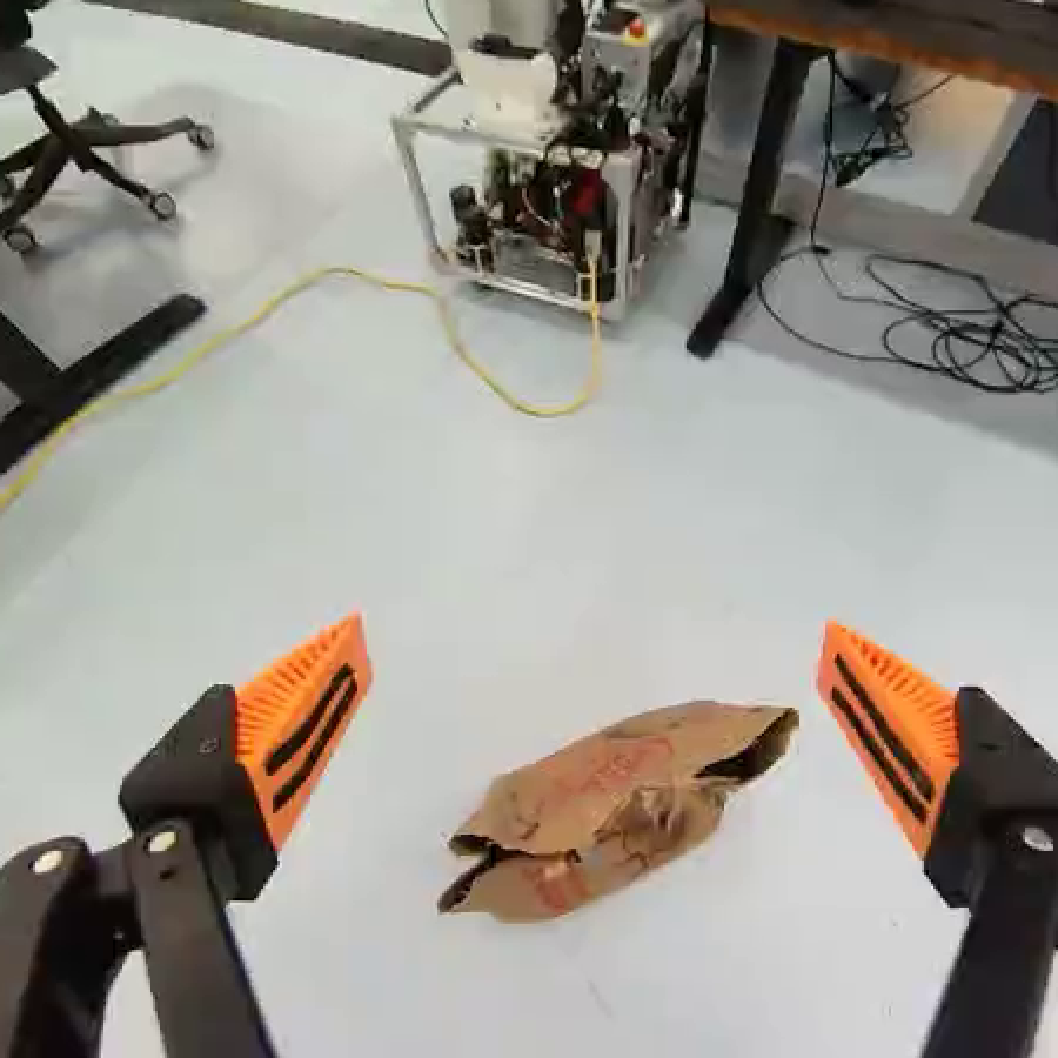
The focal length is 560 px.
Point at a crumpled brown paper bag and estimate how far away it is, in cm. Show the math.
Location: (621, 805)
Endpoints: (481, 868), (799, 720)
Span in the image = √((799 - 481)² + (868 - 720)²) = 351 px
True span ≈ 33.9 cm
Distance from the camera = focal length × true span / span in the image = 560 × 33.9 / 351 = 54.1 cm
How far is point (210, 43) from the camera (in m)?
2.167
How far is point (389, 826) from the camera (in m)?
0.789
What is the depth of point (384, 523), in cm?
104.5
